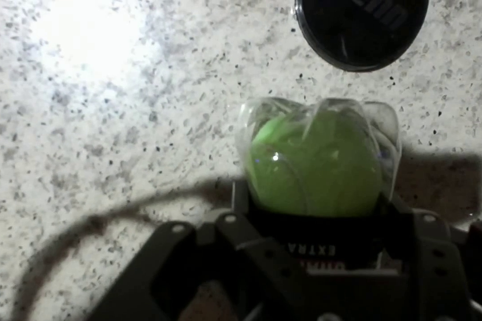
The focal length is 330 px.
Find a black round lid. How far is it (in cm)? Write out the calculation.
Location: (360, 32)
Edge pixels: (304, 35), (416, 35)
Span in pixels = 416 - 304 = 112 px
True span ~ 6.7 cm
Depth = focal length * true span / span in pixels = 330 * 6.7 / 112 = 19.7 cm
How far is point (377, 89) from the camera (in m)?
0.20
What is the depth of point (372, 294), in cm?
8.8
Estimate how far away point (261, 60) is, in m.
0.19
